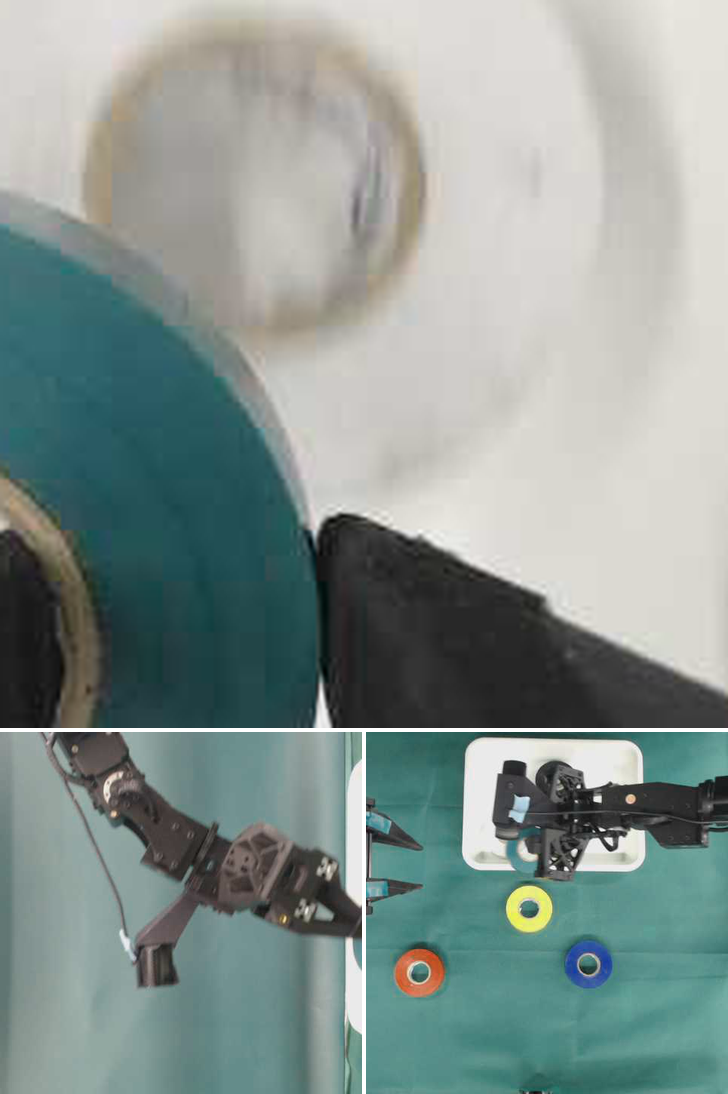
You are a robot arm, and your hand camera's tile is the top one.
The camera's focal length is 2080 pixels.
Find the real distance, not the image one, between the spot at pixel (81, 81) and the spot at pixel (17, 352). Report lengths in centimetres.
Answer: About 9.1 centimetres
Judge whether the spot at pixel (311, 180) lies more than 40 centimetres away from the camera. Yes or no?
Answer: No
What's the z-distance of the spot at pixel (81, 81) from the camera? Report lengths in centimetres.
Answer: About 22.0 centimetres
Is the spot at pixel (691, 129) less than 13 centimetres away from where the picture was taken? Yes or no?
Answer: No
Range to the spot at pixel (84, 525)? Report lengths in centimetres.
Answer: About 13.7 centimetres
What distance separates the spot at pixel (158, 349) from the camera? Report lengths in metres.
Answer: About 0.134 metres
